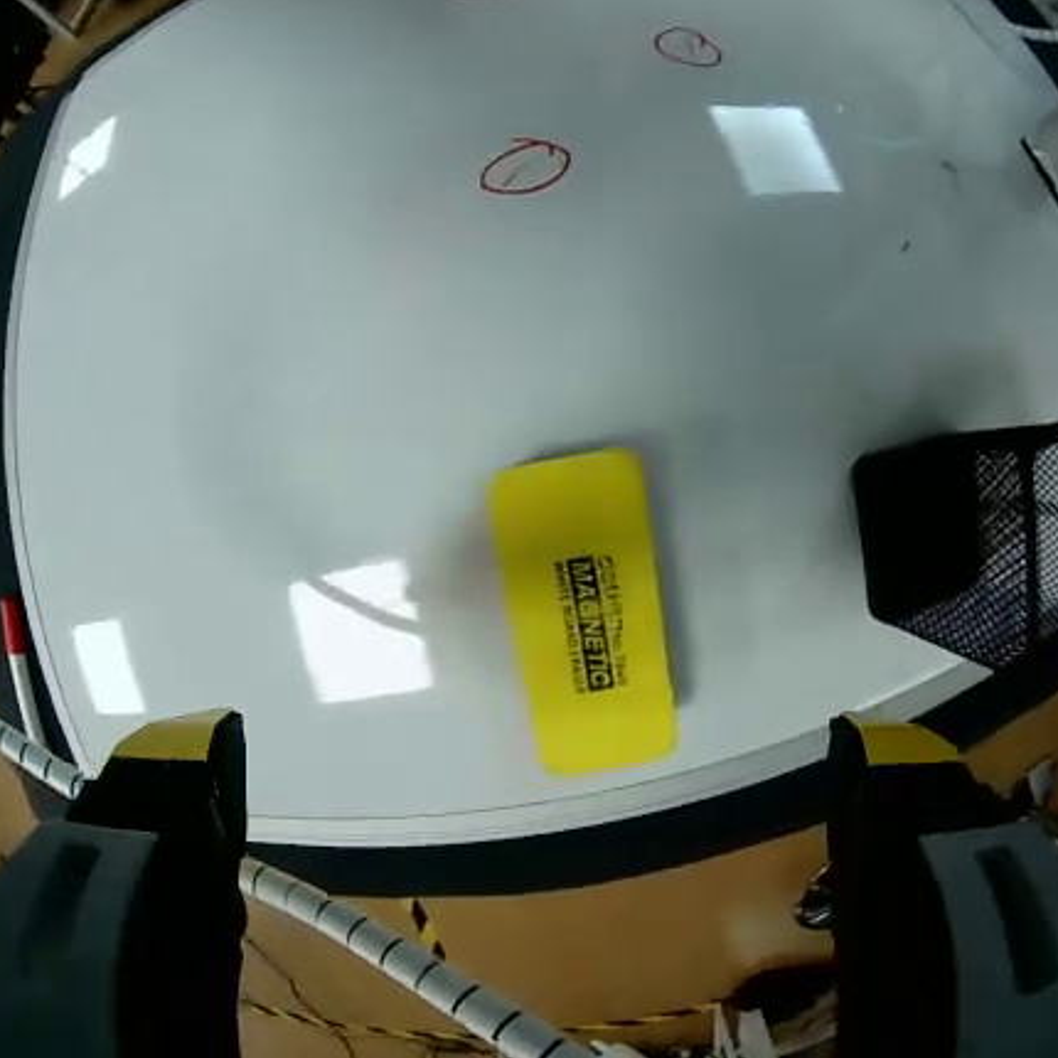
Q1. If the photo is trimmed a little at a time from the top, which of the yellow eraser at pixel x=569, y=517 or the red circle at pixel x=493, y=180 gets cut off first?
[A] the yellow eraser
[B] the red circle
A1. [B]

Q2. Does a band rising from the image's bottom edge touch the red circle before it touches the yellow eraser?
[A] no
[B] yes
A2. [A]

